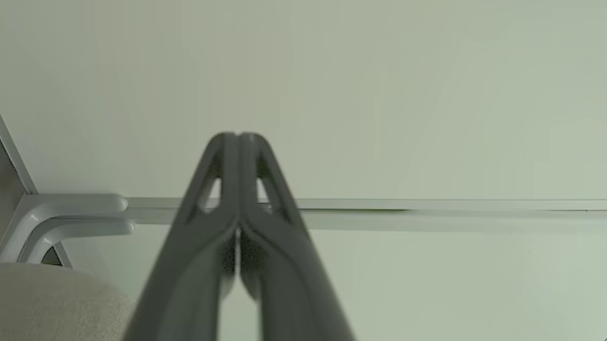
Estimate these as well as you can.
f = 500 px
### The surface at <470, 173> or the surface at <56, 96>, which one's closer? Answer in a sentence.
That's the surface at <56, 96>.

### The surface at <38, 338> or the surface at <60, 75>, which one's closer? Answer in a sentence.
That's the surface at <38, 338>.

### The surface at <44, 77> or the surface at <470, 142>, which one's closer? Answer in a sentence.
That's the surface at <44, 77>.

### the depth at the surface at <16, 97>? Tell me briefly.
About 0.654 m.

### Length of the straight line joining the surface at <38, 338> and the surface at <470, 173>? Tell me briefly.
approx 0.648 m

